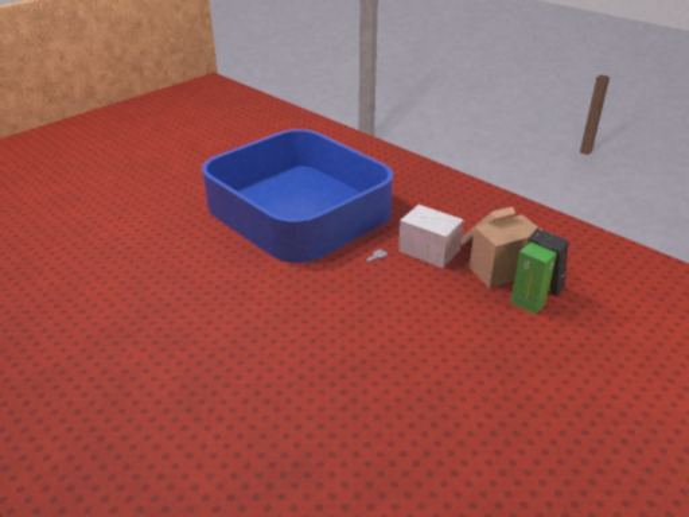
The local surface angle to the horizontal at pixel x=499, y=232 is 0 degrees.
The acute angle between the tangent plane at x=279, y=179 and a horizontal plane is 1 degree.
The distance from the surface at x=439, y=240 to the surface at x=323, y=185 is 13.4 inches.
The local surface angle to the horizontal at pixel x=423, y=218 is 0 degrees.
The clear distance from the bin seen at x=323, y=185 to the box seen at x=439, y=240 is 2.7 inches.
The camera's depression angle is 36 degrees.
